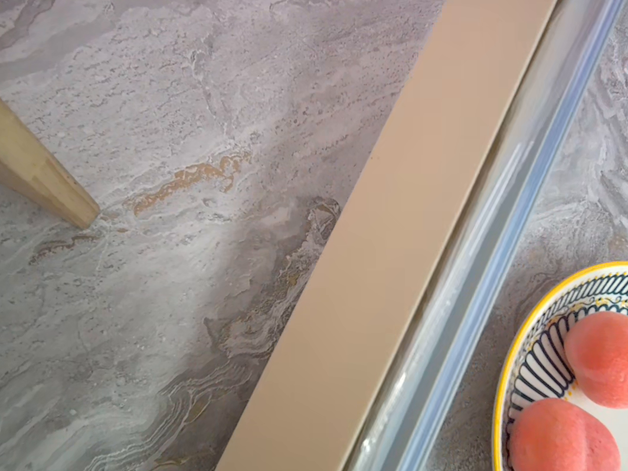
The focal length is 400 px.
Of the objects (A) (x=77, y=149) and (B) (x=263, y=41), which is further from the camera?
(B) (x=263, y=41)

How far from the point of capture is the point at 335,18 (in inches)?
11.19

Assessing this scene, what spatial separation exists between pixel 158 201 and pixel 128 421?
0.11 meters

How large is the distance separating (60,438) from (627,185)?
39.0 centimetres

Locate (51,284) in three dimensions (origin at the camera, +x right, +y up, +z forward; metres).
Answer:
(-0.131, -0.024, 0.210)

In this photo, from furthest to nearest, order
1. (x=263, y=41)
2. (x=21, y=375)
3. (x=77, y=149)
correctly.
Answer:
(x=263, y=41)
(x=77, y=149)
(x=21, y=375)

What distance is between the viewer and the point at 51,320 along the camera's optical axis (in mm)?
206

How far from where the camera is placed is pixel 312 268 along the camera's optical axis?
233mm

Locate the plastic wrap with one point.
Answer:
[498, 248]

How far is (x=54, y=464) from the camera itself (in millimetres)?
188

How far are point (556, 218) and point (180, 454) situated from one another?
0.895 ft

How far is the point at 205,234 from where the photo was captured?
0.752 ft

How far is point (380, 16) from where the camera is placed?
0.29 metres

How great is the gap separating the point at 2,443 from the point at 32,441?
12 mm

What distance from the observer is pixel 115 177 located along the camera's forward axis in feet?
0.76

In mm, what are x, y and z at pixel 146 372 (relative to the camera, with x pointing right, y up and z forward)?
(-85, -66, 205)

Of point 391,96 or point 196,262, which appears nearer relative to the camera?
point 196,262

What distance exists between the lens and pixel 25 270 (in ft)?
0.69
